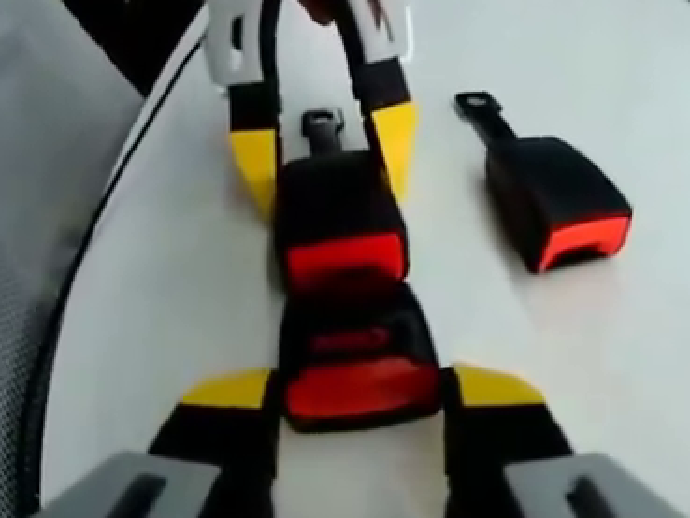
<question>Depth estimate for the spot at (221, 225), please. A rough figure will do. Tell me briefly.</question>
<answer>The spot at (221, 225) sits about 8 inches away.</answer>
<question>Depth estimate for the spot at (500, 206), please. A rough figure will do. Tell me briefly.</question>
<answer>The spot at (500, 206) sits about 7 inches away.</answer>
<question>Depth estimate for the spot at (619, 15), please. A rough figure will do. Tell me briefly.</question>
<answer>The spot at (619, 15) sits about 16 inches away.</answer>
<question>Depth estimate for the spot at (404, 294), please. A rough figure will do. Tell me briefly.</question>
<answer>The spot at (404, 294) sits about 5 inches away.</answer>
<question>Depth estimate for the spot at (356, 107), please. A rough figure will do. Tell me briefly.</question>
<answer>The spot at (356, 107) sits about 10 inches away.</answer>
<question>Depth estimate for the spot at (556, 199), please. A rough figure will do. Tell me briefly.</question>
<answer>The spot at (556, 199) sits about 6 inches away.</answer>
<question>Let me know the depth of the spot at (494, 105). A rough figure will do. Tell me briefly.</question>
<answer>Roughly 9 inches.</answer>
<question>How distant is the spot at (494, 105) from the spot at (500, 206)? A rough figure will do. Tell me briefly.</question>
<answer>It's about 4 inches.</answer>
